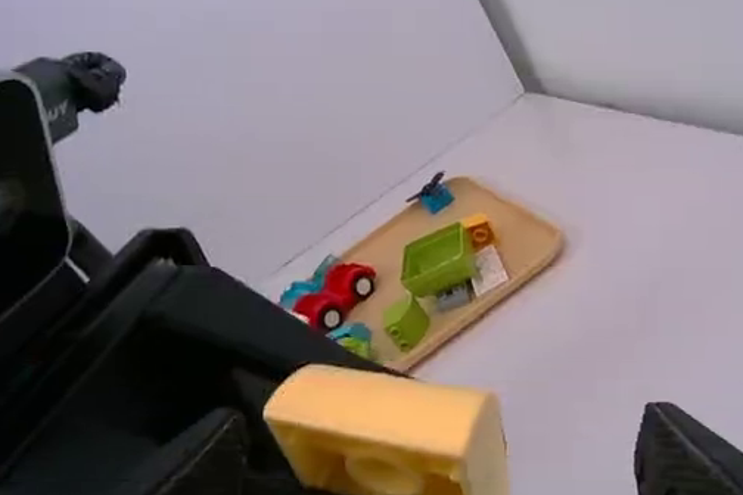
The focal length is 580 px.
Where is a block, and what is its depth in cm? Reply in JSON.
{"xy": [388, 413], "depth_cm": 8.6}
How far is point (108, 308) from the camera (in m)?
0.126
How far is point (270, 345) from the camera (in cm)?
11.9
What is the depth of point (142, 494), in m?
0.065
